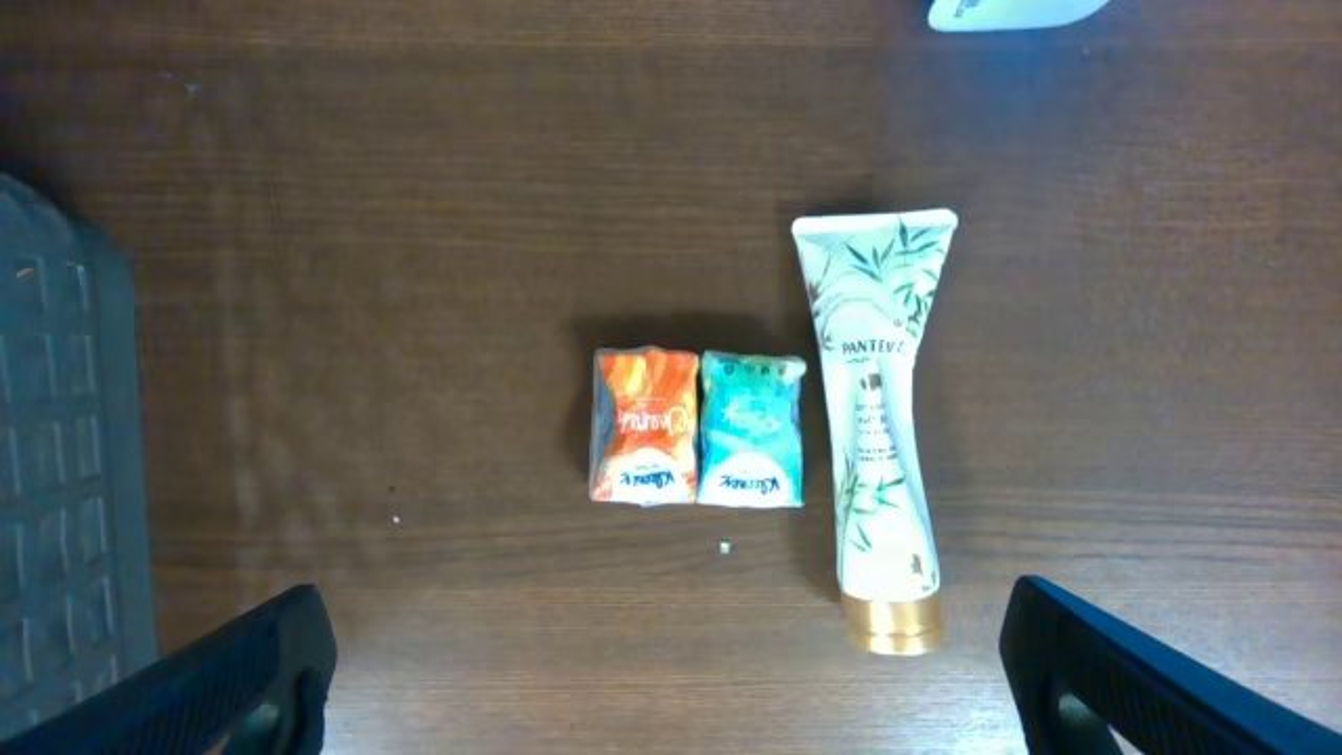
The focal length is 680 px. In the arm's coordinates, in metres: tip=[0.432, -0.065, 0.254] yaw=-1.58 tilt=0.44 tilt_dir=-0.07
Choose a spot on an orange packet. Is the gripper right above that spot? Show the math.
Orange packet: at (644, 401)
Spot straight below the gripper: (657, 440)
Error right in the picture ≈ -0.006 m
Error up in the picture ≈ 0.019 m
Picture right, in the arm's axes = (cos(yaw), sin(yaw)) = (cos(-1.58), sin(-1.58)) = (-0.009, -1.000)
Picture up, in the arm's axes = (-sin(yaw), cos(yaw)) = (1.000, -0.009)
Move = error right × picture right + error up × picture up = -0.006 × (-0.009, -1.000) + 0.019 × (1.000, -0.009) = (0.019, 0.006) m
New position = tip + move = (0.432, -0.065) + (0.019, 0.006) = (0.451, -0.059) m
Length of the move = √(0.019² + 0.006²) = 0.01992 m
Lined up (within 0.02 m)? 0.01992 < 0.02, so yes
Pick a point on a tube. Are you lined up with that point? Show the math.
Tube: at (873, 254)
Spot straight below the gripper: (657, 440)
Error right in the picture ≈ 0.102 m
Error up in the picture ≈ 0.089 m
Picture right, in the arm's axes = (cos(yaw), sin(yaw)) = (cos(-1.58), sin(-1.58)) = (-0.009, -1.000)
Picture up, in the arm's axes = (-sin(yaw), cos(yaw)) = (1.000, -0.009)
Move = error right × picture right + error up × picture up = 0.102 × (-0.009, -1.000) + 0.089 × (1.000, -0.009) = (0.088, -0.103) m
New position = tip + move = (0.432, -0.065) + (0.088, -0.103) = (0.520, -0.168) m
Length of the move = √(0.088² + (-0.103)²) = 0.135 m
Lined up (within 0.02 m)? 0.135 ≥ 0.02, so no
